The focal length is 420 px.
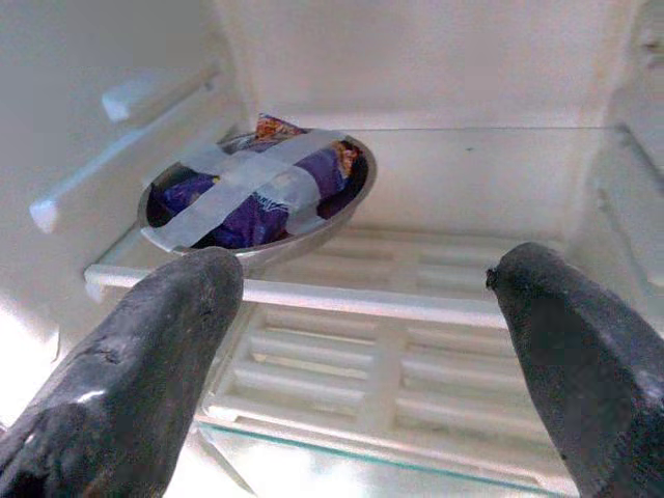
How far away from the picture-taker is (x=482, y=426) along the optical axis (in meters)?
0.323

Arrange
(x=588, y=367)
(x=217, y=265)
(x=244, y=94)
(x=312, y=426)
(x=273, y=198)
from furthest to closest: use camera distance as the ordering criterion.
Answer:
(x=244, y=94), (x=312, y=426), (x=273, y=198), (x=217, y=265), (x=588, y=367)

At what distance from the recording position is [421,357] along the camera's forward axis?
0.374 m

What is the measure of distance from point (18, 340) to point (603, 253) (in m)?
0.448

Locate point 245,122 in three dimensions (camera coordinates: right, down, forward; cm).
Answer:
(-9.3, -12.9, 45.2)

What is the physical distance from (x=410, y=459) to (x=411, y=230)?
0.248m

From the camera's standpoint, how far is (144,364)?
61 millimetres

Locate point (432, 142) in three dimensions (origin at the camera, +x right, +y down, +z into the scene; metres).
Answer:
(0.097, -0.098, 0.413)

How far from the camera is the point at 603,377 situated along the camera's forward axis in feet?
0.210

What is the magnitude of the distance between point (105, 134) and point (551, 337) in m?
0.300

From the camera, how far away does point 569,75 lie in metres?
0.344

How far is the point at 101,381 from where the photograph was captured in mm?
57

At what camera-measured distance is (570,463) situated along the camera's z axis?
0.074 m

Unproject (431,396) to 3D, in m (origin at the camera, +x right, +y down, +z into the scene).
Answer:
(0.081, 0.126, 0.346)

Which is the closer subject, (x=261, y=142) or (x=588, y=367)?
(x=588, y=367)

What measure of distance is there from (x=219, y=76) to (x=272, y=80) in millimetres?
52

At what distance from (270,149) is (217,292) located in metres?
0.230

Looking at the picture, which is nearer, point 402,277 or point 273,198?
point 273,198

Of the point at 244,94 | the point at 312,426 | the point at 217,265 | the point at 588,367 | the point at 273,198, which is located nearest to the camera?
the point at 588,367

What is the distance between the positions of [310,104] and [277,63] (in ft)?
0.161

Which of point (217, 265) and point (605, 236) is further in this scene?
point (605, 236)

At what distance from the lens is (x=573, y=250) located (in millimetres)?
431

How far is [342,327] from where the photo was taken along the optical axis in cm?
41.2
